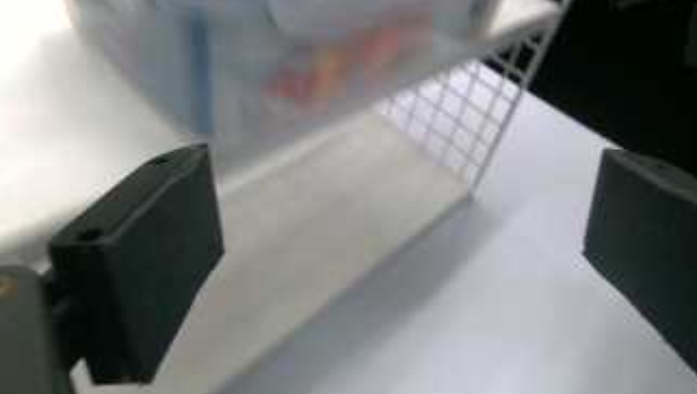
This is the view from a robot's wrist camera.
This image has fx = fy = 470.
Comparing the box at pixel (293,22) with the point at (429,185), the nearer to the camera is the box at pixel (293,22).
